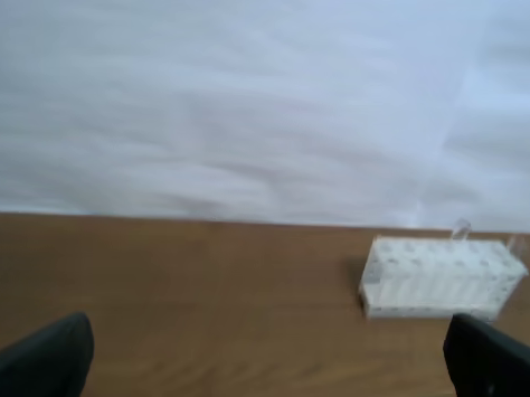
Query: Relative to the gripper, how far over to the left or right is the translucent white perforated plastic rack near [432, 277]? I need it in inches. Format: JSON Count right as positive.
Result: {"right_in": 7.6}
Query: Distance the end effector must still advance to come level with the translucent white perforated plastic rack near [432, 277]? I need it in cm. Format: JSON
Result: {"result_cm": 28.7}
